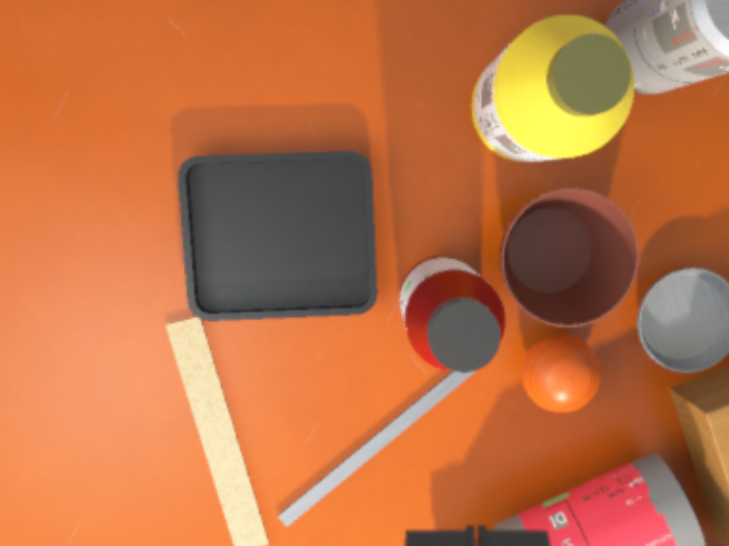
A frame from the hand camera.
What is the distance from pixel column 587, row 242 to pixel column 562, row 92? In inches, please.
6.3in
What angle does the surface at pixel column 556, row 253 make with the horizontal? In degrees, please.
0 degrees
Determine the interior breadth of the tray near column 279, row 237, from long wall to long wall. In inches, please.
3.1in
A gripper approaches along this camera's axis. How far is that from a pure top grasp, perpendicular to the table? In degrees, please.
6 degrees
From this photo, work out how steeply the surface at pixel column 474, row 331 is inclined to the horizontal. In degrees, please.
0 degrees
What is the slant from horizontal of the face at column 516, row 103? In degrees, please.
59 degrees
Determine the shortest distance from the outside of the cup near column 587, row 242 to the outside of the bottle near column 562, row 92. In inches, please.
0.6in
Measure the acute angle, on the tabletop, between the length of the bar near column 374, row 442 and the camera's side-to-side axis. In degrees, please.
40 degrees
